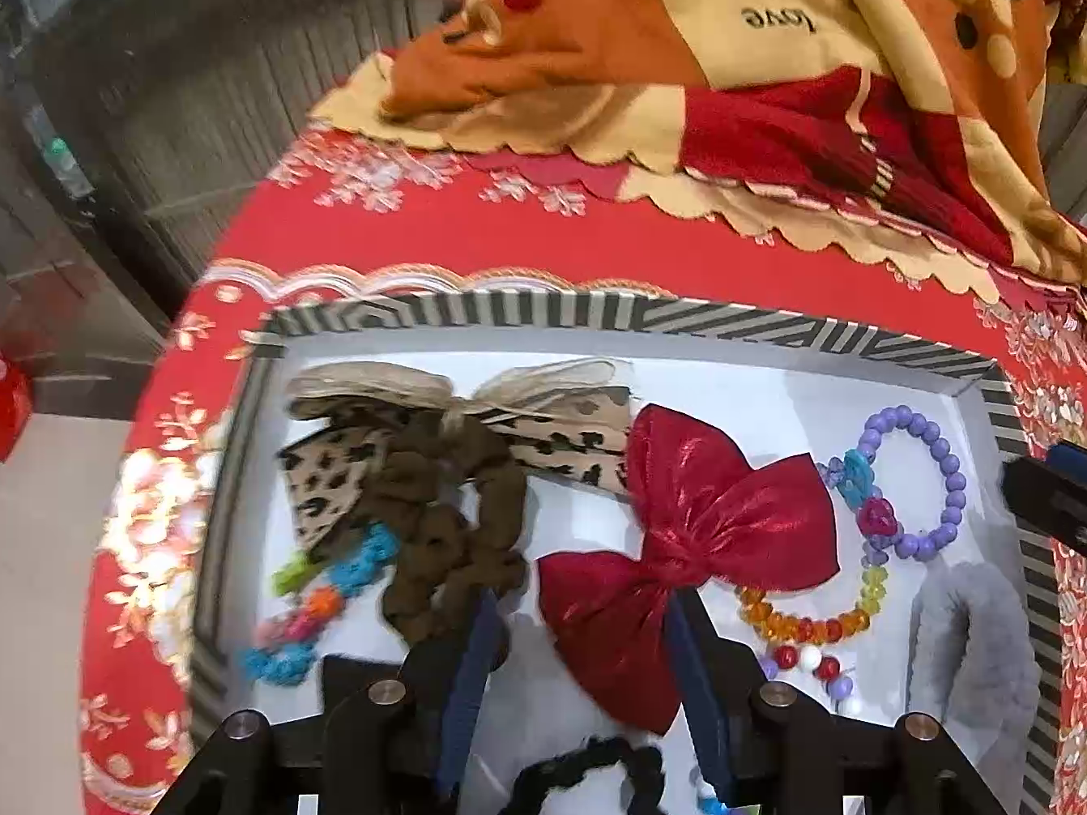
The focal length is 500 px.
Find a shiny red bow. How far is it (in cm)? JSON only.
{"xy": [715, 520], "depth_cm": 15.5}
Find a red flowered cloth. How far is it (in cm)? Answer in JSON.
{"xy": [505, 228], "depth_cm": 22.7}
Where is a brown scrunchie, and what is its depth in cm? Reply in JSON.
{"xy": [456, 536], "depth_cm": 14.7}
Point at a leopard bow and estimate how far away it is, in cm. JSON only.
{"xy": [326, 471], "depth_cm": 16.1}
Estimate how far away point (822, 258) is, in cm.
23.2
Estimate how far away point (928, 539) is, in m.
0.173
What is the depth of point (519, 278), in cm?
21.6
